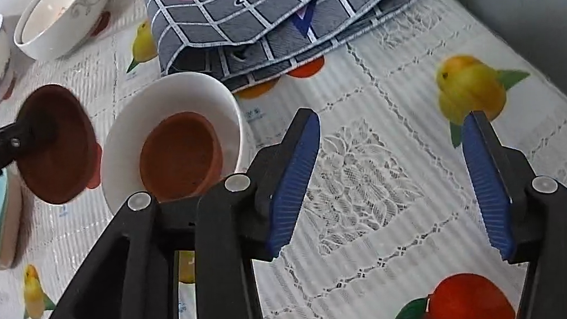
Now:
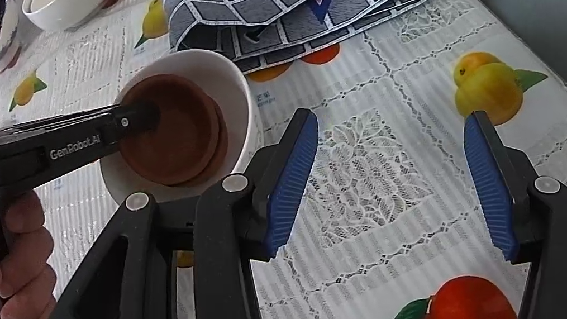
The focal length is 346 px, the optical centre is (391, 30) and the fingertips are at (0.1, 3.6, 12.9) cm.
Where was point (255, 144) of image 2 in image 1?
[251, 154]
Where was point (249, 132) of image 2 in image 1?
[242, 148]
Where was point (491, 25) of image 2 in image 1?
[471, 27]
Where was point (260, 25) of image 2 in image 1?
[246, 44]
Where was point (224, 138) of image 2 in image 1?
[218, 157]
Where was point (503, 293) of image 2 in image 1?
[499, 288]
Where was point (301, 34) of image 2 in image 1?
[286, 49]
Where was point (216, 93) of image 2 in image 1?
[208, 113]
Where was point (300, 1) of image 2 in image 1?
[283, 17]
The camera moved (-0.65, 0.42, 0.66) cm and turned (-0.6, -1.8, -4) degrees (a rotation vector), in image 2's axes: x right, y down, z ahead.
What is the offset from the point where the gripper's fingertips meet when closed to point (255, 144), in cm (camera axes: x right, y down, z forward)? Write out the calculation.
In image 1: (251, 154)
Lens distortion: too large to triangulate
Depth by eye ≈ 17.5 cm
Right of the camera ≈ -7.6 cm
Down from the camera ≈ 6.3 cm
From the fingertips = (right, down, depth) − fingertips = (-7.6, 6.3, 17.5) − (0.1, 3.6, 12.9) = (-7.7, 2.7, 4.6) cm
Between the fingers? no
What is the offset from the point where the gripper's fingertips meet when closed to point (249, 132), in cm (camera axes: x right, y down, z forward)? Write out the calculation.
In image 1: (242, 148)
Lens distortion: too large to triangulate
Depth by eye ≈ 17.0 cm
Right of the camera ≈ -7.6 cm
Down from the camera ≈ 5.5 cm
From the fingertips = (right, down, depth) − fingertips = (-7.6, 5.5, 17.0) − (0.1, 3.6, 12.9) = (-7.7, 1.9, 4.1) cm
Between the fingers? no
